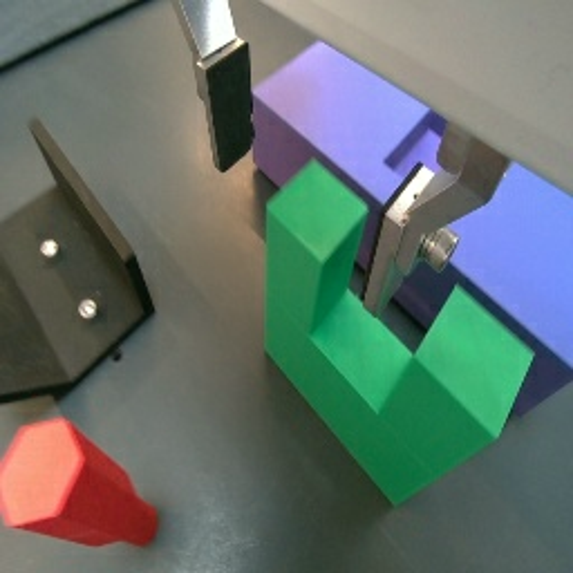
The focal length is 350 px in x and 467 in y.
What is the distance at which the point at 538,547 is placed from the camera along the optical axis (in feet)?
0.597

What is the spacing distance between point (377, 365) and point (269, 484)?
7.8 cm

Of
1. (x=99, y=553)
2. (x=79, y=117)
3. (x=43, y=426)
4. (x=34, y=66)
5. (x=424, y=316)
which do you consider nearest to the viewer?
(x=43, y=426)

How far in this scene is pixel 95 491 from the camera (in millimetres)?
107

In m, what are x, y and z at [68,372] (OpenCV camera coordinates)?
(-0.124, 0.038, 0.203)

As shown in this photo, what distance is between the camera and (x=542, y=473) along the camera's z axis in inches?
7.78

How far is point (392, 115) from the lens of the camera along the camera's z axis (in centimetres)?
24.2

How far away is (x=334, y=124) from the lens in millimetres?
235

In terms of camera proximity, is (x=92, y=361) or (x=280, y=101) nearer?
(x=92, y=361)

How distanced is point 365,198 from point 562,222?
11.6 cm

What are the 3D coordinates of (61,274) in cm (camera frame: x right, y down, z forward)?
(-14.6, -0.6, 23.2)

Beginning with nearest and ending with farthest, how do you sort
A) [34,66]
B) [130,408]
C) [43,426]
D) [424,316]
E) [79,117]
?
[43,426], [130,408], [424,316], [79,117], [34,66]

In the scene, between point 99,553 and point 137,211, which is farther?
point 137,211

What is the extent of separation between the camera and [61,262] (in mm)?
236

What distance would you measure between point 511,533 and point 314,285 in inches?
6.03

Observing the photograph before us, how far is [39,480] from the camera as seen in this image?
0.308 feet

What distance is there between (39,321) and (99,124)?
0.153 m

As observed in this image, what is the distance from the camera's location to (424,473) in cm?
14.6

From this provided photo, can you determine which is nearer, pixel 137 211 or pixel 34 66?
pixel 137 211

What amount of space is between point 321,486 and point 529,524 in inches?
4.43

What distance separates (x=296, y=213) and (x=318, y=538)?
0.415 feet

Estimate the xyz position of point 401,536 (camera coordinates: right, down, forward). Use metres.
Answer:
(0.064, 0.098, 0.181)

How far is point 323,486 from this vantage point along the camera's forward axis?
190mm
